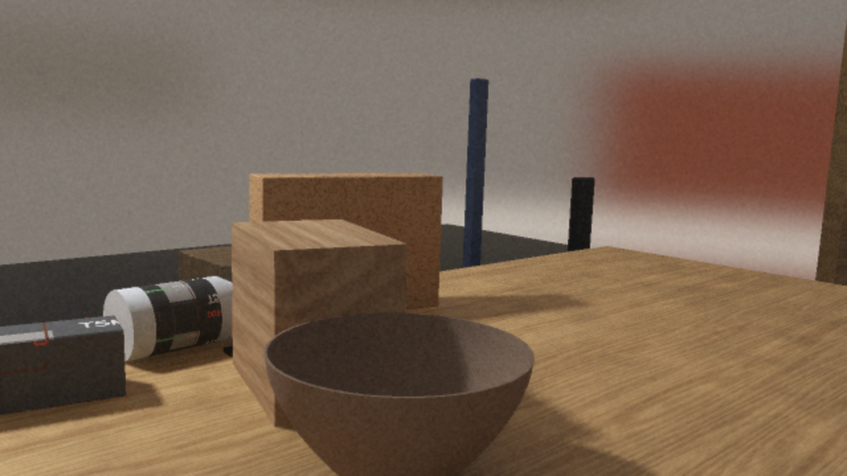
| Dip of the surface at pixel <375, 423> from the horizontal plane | 71° |
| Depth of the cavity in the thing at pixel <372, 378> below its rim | 5.7 cm |
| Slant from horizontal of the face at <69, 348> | 90° |
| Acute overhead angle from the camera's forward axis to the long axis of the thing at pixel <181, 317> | 44° |
